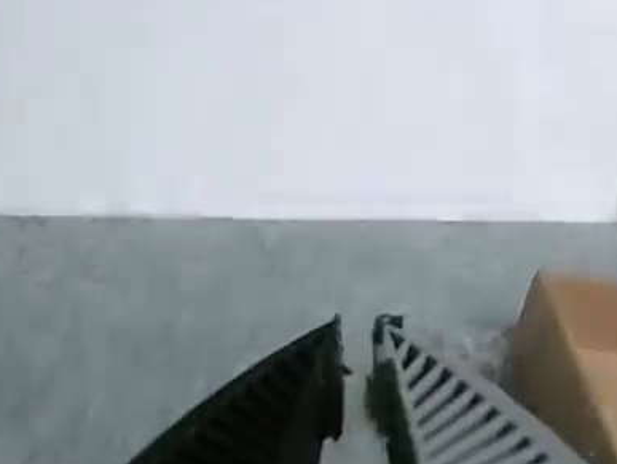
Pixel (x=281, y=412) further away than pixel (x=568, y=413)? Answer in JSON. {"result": false}
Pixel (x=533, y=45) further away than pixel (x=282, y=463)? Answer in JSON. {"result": true}
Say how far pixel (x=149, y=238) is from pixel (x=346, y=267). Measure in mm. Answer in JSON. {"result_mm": 128}
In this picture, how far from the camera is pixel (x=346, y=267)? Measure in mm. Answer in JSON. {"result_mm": 473}
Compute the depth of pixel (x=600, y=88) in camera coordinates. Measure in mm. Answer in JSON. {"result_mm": 540}
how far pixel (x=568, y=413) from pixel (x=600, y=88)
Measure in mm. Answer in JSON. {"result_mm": 310}
